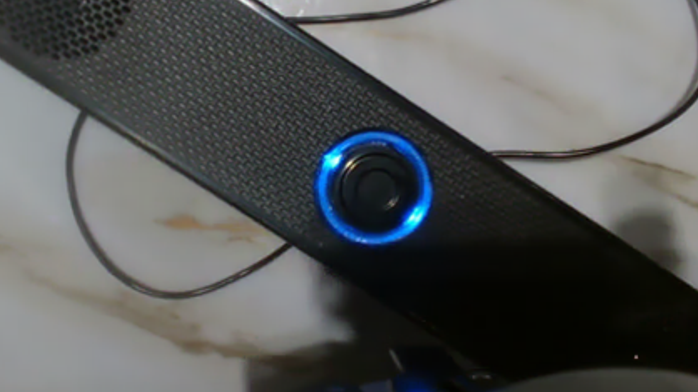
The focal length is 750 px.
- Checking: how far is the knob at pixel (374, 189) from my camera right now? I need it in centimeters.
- 23.8 centimeters
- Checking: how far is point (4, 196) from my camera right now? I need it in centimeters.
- 28.5 centimeters
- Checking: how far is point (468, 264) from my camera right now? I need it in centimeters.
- 24.3 centimeters
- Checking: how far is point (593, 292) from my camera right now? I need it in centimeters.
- 24.7 centimeters
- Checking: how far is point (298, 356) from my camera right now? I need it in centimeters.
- 30.0 centimeters
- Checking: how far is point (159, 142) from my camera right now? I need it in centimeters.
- 23.2 centimeters
